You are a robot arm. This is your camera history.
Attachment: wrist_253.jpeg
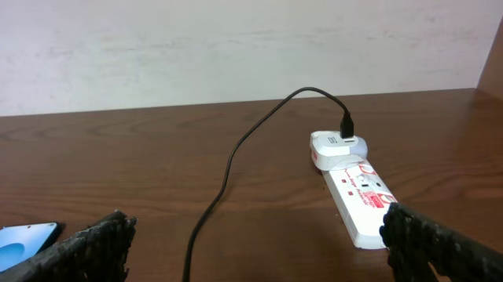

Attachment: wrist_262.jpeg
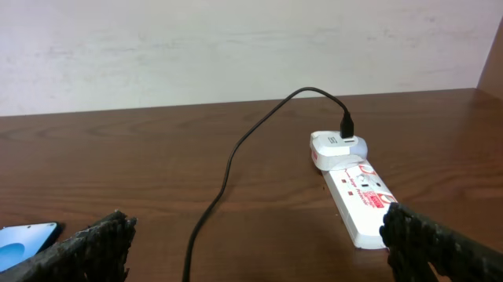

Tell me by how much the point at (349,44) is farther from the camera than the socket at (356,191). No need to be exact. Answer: How much farther the point at (349,44) is than the socket at (356,191) from the camera: 255 mm.
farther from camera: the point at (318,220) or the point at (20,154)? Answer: Between the point at (20,154) and the point at (318,220), the one that lies farther from the camera is the point at (20,154).
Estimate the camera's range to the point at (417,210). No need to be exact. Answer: The depth of the point at (417,210) is 308 mm.
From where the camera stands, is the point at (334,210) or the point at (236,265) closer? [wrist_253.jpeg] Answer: Out of the point at (334,210) and the point at (236,265), closest to the camera is the point at (236,265).
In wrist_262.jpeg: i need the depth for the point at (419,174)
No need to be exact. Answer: Seen from the camera, the point at (419,174) lies at a depth of 362 mm.
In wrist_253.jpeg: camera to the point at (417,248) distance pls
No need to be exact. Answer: The range from the camera to the point at (417,248) is 75 mm.
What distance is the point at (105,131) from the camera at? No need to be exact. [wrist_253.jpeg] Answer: The range from the camera to the point at (105,131) is 531 mm.
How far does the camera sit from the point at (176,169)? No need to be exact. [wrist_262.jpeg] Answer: As far as I can tell, the point at (176,169) is 406 mm from the camera.
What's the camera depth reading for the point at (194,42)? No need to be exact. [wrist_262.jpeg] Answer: From the lens, the point at (194,42) is about 547 mm away.
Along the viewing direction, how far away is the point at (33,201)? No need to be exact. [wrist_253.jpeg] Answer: The camera is separated from the point at (33,201) by 361 mm.
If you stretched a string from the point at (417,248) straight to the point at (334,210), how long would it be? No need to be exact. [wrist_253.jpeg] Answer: The distance separating the point at (417,248) and the point at (334,210) is roughly 252 mm.
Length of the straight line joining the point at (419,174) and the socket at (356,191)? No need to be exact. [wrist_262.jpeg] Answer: In the real scene, the point at (419,174) and the socket at (356,191) are separated by 130 mm, point to point.
